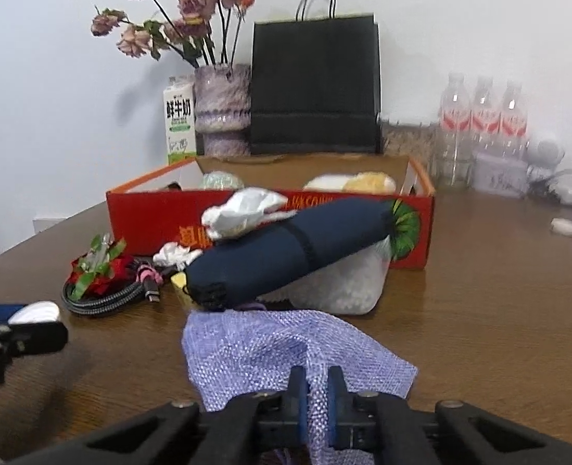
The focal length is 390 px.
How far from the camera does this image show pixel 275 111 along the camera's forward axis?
0.772 meters

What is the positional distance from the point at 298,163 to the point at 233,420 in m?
0.510

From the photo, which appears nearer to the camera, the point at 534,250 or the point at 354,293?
the point at 354,293

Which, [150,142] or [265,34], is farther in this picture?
[150,142]

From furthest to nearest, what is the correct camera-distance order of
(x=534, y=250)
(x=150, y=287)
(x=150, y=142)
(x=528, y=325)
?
(x=150, y=142), (x=534, y=250), (x=150, y=287), (x=528, y=325)

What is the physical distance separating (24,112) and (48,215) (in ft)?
1.351

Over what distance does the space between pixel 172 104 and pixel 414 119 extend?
1.758 feet

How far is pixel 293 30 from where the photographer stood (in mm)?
712

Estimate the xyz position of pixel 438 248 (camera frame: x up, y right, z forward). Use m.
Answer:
(-0.015, 0.163, 0.394)

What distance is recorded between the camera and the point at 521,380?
0.633ft

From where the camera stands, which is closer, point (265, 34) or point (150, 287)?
point (150, 287)

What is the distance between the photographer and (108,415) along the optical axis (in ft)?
0.613

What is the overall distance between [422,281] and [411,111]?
573 millimetres

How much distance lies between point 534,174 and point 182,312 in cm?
70.8

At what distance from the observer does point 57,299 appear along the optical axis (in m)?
0.326

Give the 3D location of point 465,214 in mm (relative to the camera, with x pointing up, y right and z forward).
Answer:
(31, 256, 515)

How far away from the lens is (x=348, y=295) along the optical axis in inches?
10.33

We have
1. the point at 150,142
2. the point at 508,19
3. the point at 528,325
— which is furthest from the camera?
the point at 150,142

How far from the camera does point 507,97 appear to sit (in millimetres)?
679

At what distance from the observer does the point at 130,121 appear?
3.345ft

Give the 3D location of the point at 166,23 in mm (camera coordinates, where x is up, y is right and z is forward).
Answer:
(495, -283, 782)

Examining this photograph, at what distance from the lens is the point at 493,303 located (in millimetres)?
281

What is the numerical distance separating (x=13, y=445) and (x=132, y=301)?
0.165 m
